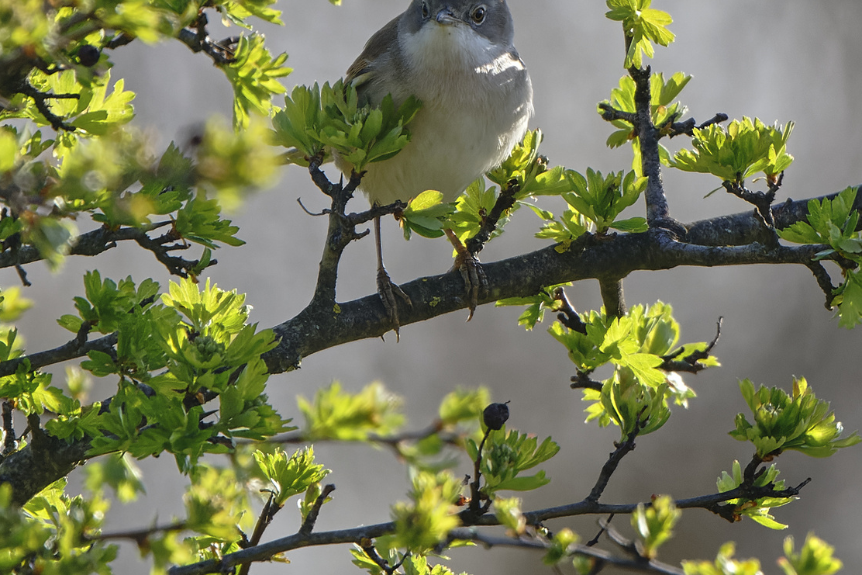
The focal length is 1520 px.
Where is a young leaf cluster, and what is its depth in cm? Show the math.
Position in the image: (343, 125)
Opposite edges: (272, 119), (405, 129)
Span in pixels = sqrt((405 - 272)^2 + (129 - 119)^2) = 133 px
Real span ≈ 3.8 cm
Distance from the camera = focal length * real span / span in pixels = 1520 * 3.8 / 133 = 43.4 cm
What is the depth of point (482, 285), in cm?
48.8
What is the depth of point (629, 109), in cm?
49.9
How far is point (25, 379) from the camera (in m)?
0.41
